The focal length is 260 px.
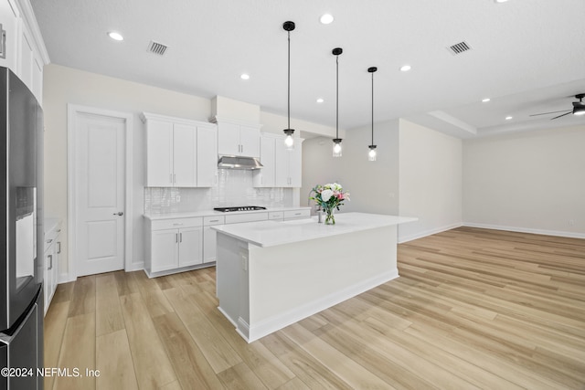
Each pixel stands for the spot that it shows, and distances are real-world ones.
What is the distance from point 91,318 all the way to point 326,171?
6.43 meters

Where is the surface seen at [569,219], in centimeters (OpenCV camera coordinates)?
(736, 66, 682)

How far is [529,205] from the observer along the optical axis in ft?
24.4

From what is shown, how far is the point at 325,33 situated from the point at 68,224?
4087 millimetres

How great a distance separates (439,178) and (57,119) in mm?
8482

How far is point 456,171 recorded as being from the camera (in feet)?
27.6

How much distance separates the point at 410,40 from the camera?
2.81 m

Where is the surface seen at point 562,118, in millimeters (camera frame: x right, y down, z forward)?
(6762, -1922, 6422)

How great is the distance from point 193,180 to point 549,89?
649 centimetres

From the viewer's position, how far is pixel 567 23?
250cm

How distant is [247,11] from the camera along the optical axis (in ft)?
7.68

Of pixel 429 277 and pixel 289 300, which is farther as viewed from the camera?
pixel 429 277

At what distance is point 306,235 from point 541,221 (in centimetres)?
848

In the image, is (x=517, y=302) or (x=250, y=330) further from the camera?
(x=517, y=302)

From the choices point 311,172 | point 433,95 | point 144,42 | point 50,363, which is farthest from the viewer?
point 311,172

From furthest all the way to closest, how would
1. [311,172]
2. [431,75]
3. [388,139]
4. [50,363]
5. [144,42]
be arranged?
[311,172] → [388,139] → [431,75] → [144,42] → [50,363]

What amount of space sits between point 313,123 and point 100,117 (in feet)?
14.4

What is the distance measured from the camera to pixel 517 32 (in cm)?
265

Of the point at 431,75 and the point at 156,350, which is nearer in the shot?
the point at 156,350

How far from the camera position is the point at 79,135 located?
11.8 feet

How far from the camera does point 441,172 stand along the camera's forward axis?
24.8ft

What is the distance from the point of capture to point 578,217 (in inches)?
264

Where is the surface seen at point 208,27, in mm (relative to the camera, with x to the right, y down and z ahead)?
(-844, -1689, 2590)
